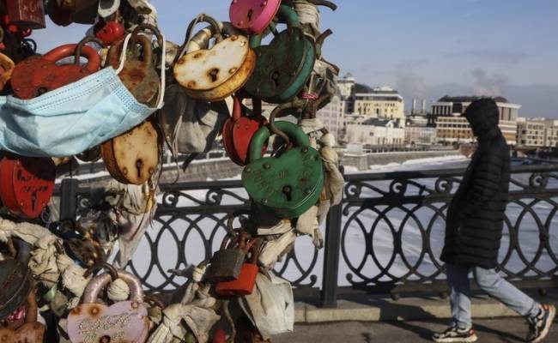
**Question:** Range to the red padlock at (x=52, y=72)? Give it in mm. Reply in plain English.
**Answer:** Approximately 953 mm.

**Question:** What's the camera depth reading for the heart-shaped padlock at (x=282, y=62)? Give it in mm. Reply in plain English.
**Answer:** Looks like 999 mm.

**Question:** What is the true 3D distance from the orange padlock at (x=244, y=275) to the engraved padlock at (x=214, y=63)? Give it in mm. Reply in plain English.
**Answer:** It comes to 253 mm.

